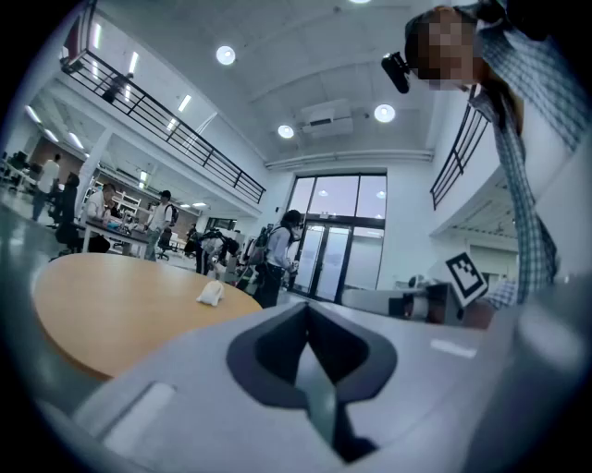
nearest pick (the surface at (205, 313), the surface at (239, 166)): the surface at (205, 313)
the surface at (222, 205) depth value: 4.63 m
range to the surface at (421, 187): 3.28 m
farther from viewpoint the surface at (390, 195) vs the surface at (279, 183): the surface at (279, 183)
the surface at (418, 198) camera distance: 3.27 m
